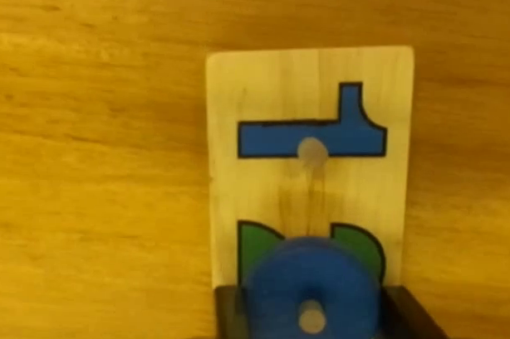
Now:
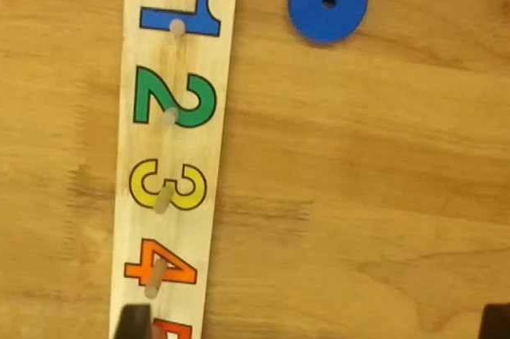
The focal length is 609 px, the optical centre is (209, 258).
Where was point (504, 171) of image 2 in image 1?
out of view
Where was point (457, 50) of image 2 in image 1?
out of view
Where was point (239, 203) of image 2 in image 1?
out of view
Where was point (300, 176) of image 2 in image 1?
out of view
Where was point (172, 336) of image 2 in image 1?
out of view
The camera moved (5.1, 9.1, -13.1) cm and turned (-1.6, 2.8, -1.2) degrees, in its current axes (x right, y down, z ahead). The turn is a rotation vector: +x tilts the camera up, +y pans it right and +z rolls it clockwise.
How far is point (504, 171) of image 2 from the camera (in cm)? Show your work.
Match in image 1: out of view, so can't triangulate
Depth ≈ 32.7 cm
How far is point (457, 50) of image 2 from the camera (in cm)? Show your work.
Match in image 1: out of view, so can't triangulate
Depth ≈ 30.8 cm
